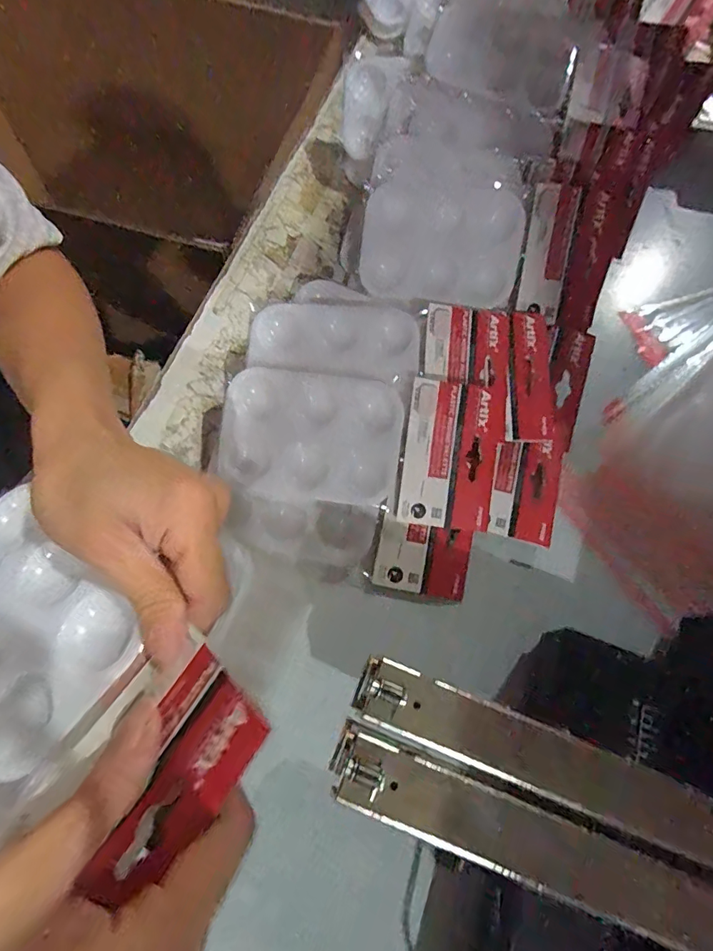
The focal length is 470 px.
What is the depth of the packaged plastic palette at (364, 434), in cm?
32.9
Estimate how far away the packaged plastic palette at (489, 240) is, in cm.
39.1
